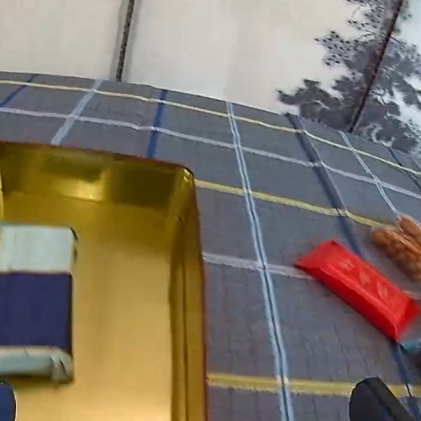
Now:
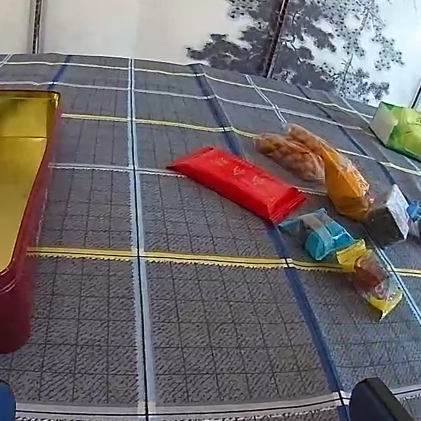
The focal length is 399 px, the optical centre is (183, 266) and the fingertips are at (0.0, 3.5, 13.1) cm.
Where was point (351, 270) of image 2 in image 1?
out of view
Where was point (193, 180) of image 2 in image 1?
[321, 285]
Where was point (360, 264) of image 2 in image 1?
out of view
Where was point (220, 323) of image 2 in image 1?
out of view
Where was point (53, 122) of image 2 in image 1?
[190, 207]
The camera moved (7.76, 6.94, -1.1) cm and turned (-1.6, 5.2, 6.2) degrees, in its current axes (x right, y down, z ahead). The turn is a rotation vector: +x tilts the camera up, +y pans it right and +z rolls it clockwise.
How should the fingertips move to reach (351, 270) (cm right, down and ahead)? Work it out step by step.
Match in image 1: out of view, so can't triangulate
Depth by eye ~ 26.8 cm
Right of the camera ~ 12.1 cm
Down from the camera ~ 0.3 cm
Offset = (right, down, depth) - fingertips = (12.1, 0.3, 26.8) - (0.0, 3.5, 13.1) = (12.1, -3.2, 13.7) cm
Between the fingers? no
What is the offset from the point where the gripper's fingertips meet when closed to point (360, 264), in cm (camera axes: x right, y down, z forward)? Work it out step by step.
Match in image 1: out of view, so can't triangulate
Depth by eye ~ 26.2 cm
Right of the camera ~ 12.5 cm
Down from the camera ~ -0.2 cm
Offset = (right, down, depth) - fingertips = (12.5, -0.2, 26.2) - (0.0, 3.5, 13.1) = (12.5, -3.7, 13.1) cm
Between the fingers? no
